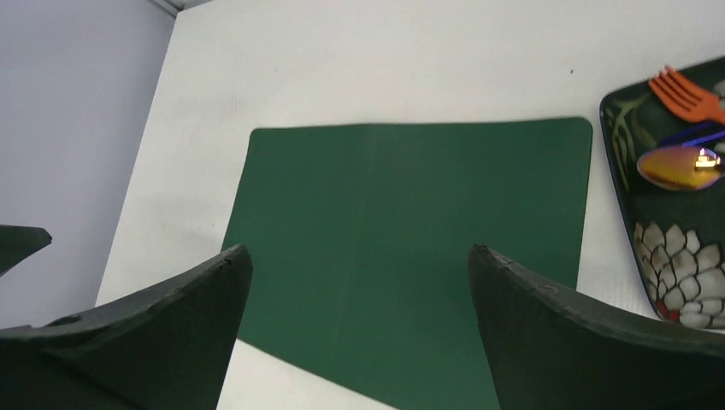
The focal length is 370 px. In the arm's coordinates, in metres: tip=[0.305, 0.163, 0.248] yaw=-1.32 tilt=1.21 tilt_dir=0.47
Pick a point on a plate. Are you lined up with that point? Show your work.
Plate: at (675, 222)
Spot straight below the gripper: (491, 285)
Error right in the picture ~ 0.140 m
Error up in the picture ~ 0.040 m
Picture right, in the arm's axes = (cos(yaw), sin(yaw)) = (cos(-1.32), sin(-1.32)) = (0.248, -0.969)
Picture up, in the arm's axes = (-sin(yaw), cos(yaw)) = (0.969, 0.248)
Move = error right * picture right + error up * picture up = 0.140 * (0.248, -0.969) + 0.040 * (0.969, 0.248) = (0.073, -0.126) m
Target = tip + move = (0.305, 0.163) + (0.073, -0.126) = (0.378, 0.037) m
Distance to move = sqrt(0.073**2 + (-0.126)**2) = 0.146 m
Lined up (within 0.02 m)? 0.146 >= 0.02, so no
